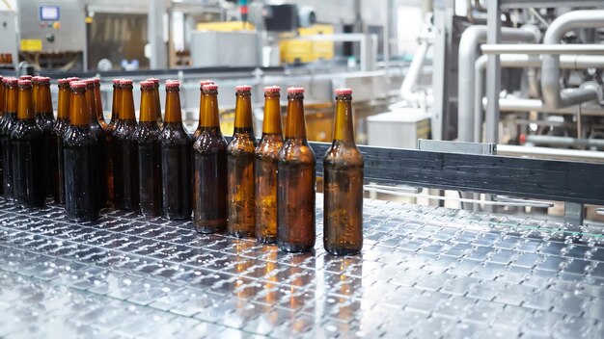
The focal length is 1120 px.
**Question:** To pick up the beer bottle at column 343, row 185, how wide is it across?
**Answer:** To grasp the beer bottle at column 343, row 185, the gripper must open about 6 centimeters.

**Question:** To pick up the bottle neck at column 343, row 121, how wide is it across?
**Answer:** To grasp the bottle neck at column 343, row 121, the gripper must open about 3 centimeters.

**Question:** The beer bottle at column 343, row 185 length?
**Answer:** Along its longest axis, the beer bottle at column 343, row 185 measures 28 centimeters.

